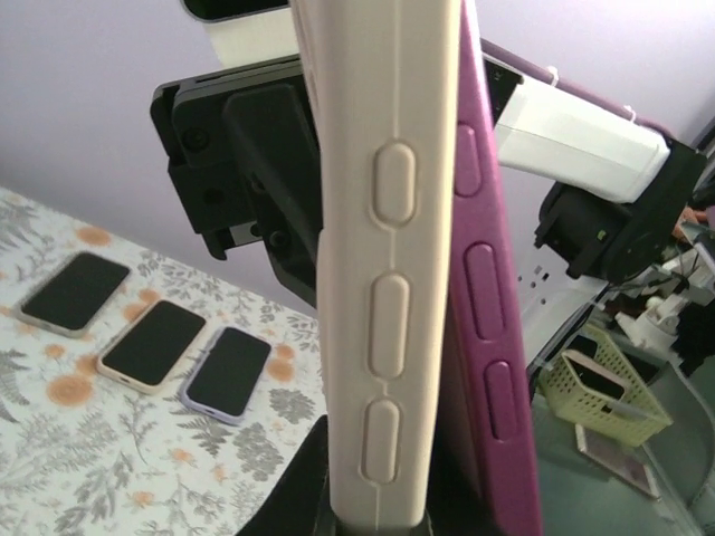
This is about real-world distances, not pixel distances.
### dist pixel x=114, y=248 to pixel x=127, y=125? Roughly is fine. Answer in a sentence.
distance from pixel x=114, y=248 to pixel x=127, y=125 is roughly 18 centimetres

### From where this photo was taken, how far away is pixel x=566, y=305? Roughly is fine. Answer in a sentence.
Pixel x=566, y=305 sits 44 centimetres from the camera.

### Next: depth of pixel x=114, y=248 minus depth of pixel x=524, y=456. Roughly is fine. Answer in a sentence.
Pixel x=114, y=248 is farther from the camera than pixel x=524, y=456 by 64 centimetres.

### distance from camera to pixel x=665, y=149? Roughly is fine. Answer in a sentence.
The estimated depth of pixel x=665, y=149 from the camera is 36 centimetres.

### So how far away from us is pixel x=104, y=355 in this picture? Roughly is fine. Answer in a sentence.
The range from the camera to pixel x=104, y=355 is 54 centimetres.

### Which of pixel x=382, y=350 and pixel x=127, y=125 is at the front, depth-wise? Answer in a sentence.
Measured from the camera, the closer of pixel x=382, y=350 and pixel x=127, y=125 is pixel x=382, y=350.

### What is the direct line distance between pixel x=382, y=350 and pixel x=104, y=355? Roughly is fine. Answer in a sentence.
distance from pixel x=382, y=350 to pixel x=104, y=355 is roughly 57 centimetres

